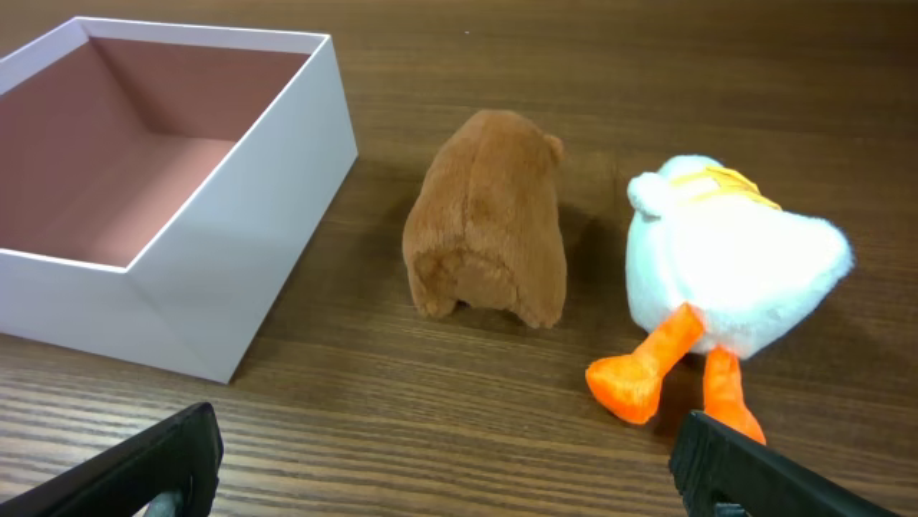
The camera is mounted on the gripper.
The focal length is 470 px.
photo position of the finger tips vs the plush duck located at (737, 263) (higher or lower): Lower
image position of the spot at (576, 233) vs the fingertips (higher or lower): Higher
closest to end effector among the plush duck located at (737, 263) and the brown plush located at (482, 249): The brown plush
